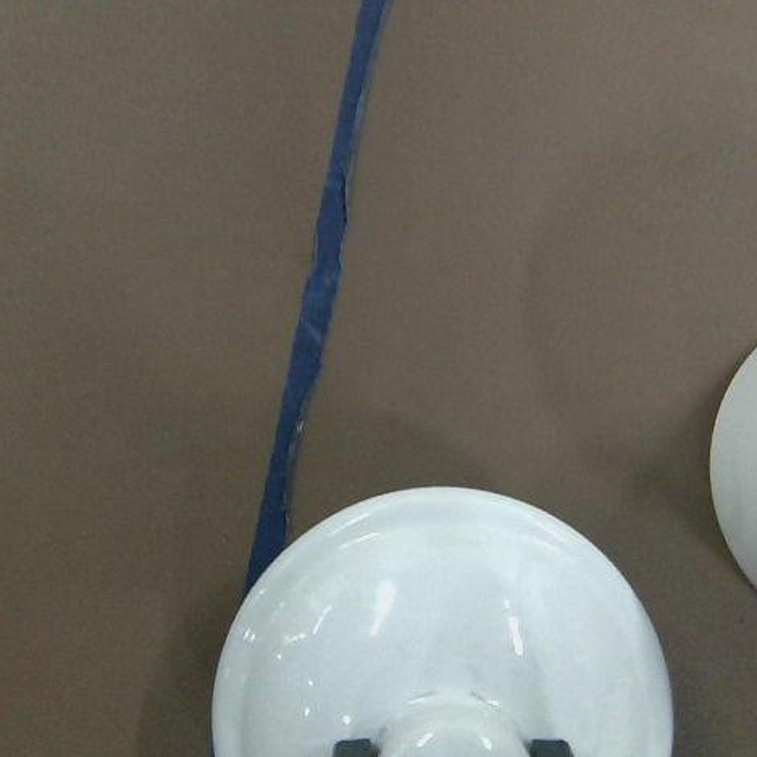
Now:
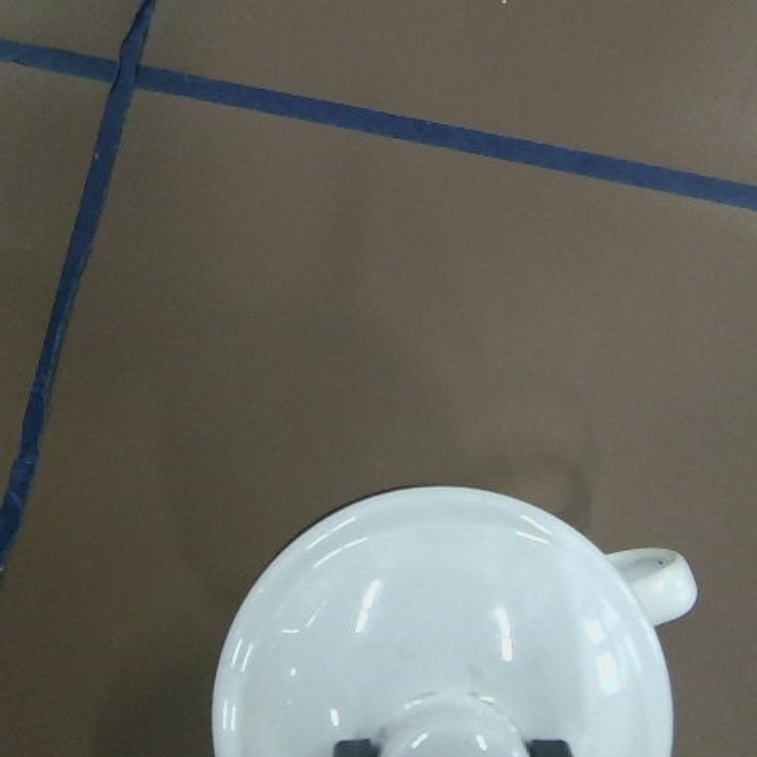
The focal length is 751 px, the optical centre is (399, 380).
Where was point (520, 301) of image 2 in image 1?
out of view
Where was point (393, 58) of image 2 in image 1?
out of view
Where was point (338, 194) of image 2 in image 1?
out of view
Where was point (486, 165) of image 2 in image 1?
out of view
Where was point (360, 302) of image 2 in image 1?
[756, 68]
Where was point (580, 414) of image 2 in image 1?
out of view
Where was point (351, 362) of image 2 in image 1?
[750, 144]
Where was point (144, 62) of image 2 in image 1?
out of view
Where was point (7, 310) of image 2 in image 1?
[283, 74]
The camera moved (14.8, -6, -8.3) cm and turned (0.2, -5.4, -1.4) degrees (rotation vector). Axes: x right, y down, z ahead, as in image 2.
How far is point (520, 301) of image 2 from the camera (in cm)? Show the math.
Match in image 1: out of view, so can't triangulate
Depth ≈ 29.8 cm
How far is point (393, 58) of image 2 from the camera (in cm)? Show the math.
Match in image 1: out of view, so can't triangulate
Depth ≈ 30.7 cm
